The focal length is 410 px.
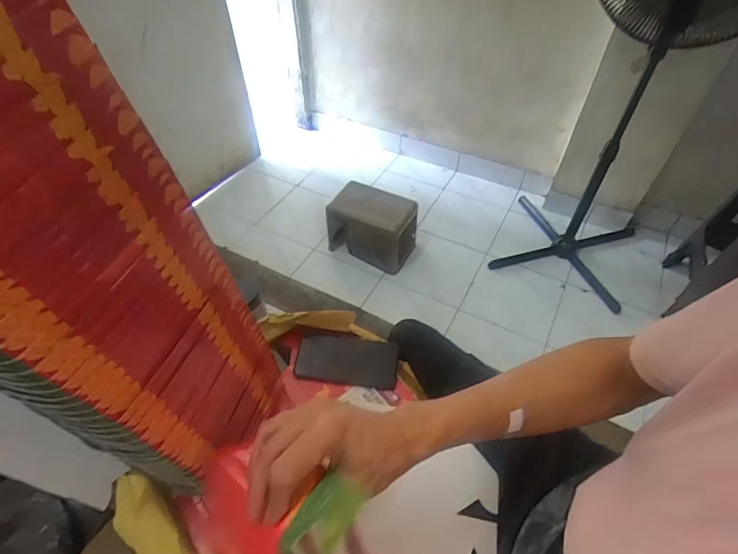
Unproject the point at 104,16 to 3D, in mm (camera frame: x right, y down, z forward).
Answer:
(-817, -806, 1271)

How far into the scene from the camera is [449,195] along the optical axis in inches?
71.20

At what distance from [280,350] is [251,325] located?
21.5cm

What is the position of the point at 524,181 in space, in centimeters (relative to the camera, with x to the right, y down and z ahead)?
(68.0, -41.7, 179.7)

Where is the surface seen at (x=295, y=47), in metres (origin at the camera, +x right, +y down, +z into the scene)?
(-0.338, -1.048, 1.878)

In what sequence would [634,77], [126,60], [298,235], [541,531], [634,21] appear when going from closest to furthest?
[541,531]
[634,21]
[634,77]
[126,60]
[298,235]

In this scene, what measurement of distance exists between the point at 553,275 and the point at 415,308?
53.2 centimetres

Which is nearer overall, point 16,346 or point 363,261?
point 16,346

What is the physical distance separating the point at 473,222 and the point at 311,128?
3.401 ft

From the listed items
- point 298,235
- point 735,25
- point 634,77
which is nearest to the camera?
point 735,25

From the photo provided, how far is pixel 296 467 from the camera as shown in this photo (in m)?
0.297

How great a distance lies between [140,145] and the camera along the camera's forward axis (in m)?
0.310

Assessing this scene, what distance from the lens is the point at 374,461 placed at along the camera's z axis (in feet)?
1.032

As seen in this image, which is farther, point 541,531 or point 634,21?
point 634,21

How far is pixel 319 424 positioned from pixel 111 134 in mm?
254

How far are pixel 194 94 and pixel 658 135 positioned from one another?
5.354 ft

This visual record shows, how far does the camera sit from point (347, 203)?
55.29 inches

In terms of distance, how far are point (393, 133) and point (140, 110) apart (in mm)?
1064

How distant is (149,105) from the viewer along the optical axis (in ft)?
4.997

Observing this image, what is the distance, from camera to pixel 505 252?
1.683 m

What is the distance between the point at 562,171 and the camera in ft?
5.045

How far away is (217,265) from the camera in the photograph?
0.420 metres

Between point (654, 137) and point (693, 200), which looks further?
point (693, 200)
